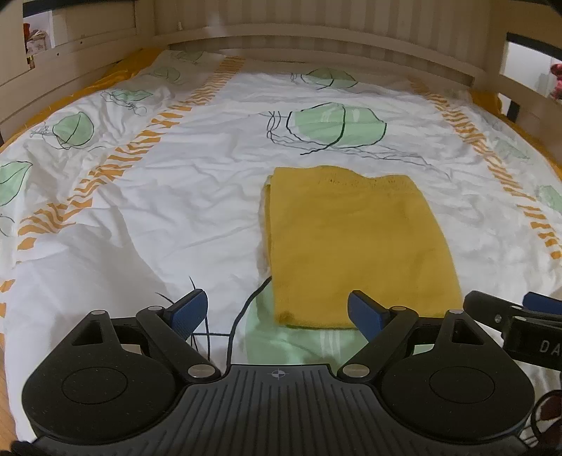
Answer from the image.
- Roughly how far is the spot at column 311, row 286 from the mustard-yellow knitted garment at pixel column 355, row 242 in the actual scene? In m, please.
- Roughly 0.067 m.
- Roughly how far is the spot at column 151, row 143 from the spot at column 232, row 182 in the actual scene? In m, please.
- Roughly 0.252 m.
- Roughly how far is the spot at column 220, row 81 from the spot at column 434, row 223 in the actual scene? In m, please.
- Roughly 0.850 m.
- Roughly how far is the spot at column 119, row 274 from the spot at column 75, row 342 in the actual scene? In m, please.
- Roughly 0.156 m.
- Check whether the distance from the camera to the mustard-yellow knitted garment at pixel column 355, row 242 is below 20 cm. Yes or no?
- No.
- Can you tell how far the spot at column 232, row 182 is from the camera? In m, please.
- Roughly 0.369 m.
